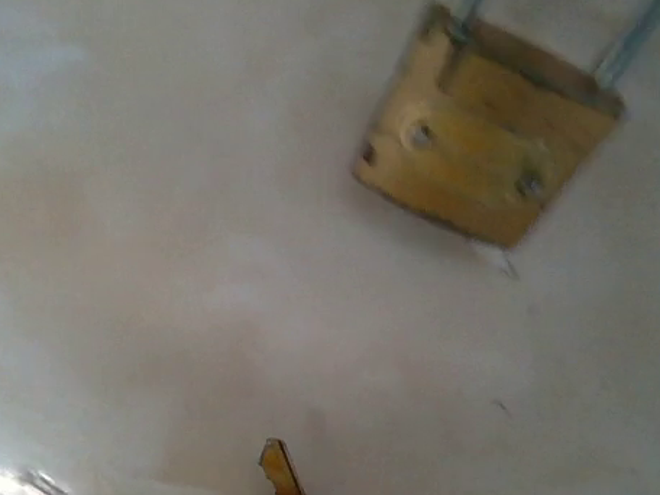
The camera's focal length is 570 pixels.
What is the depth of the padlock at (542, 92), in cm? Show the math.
Physical size ≈ 3.0 cm
Opposite edges: (414, 30), (615, 128)
Apparent size = √((615 - 414)² + (128 - 30)²) = 224 px
Depth = focal length · physical size / apparent size = 570 · 3.0 / 224 = 7.6 cm
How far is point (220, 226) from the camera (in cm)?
9.4
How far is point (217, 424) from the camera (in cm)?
9.6
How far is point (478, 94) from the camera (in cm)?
7.5
